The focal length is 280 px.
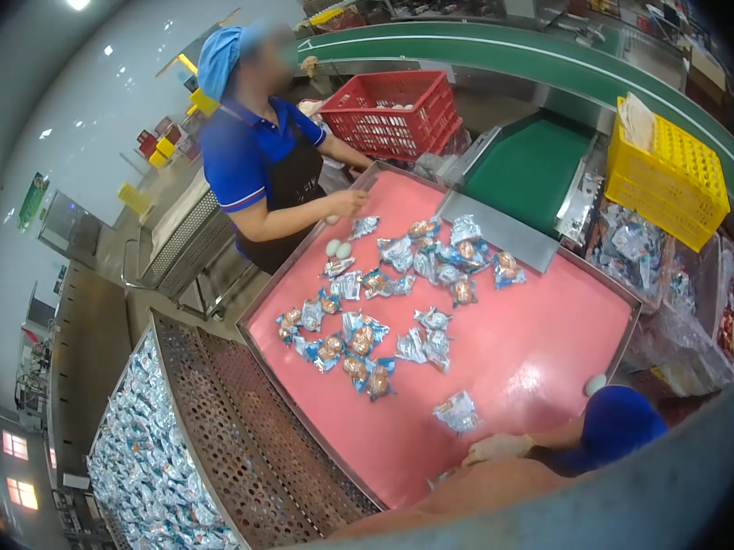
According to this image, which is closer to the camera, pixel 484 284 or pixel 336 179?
pixel 484 284

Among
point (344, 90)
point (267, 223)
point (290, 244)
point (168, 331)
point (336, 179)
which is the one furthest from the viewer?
point (336, 179)

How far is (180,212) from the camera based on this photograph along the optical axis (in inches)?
87.12

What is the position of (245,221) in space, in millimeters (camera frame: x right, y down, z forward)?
(-335, -148, 723)

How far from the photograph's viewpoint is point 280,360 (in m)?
0.841

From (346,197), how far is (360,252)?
0.623 feet

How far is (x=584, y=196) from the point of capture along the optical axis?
2.085ft

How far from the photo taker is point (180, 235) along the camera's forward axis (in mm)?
1563

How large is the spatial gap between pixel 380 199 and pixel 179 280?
1808mm

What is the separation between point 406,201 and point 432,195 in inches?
3.47

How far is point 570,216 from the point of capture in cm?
63.1

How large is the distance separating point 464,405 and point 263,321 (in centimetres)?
72.0

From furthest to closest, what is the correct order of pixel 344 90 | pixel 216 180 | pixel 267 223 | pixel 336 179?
pixel 336 179 → pixel 344 90 → pixel 267 223 → pixel 216 180

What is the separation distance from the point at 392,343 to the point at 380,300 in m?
0.132

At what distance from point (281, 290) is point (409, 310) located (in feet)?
1.532

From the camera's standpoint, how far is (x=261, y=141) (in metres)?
0.665

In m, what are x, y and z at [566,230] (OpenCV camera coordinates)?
(0.541, -0.120, 0.621)

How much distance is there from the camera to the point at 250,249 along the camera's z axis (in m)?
0.968

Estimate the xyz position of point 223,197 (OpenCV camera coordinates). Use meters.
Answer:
(-0.377, -0.206, 0.657)

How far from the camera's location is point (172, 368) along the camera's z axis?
1.570 feet

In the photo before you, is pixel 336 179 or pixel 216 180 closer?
pixel 216 180

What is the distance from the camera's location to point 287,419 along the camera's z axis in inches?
27.22
